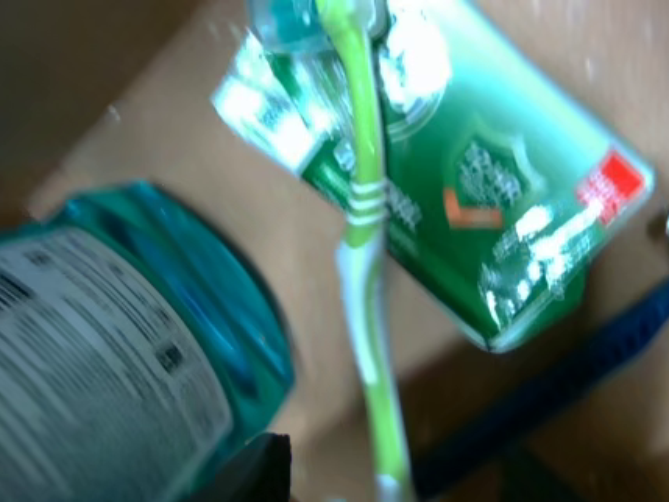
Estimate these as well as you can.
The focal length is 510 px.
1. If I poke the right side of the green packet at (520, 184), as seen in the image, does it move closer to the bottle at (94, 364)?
yes
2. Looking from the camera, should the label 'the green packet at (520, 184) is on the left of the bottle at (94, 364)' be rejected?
yes
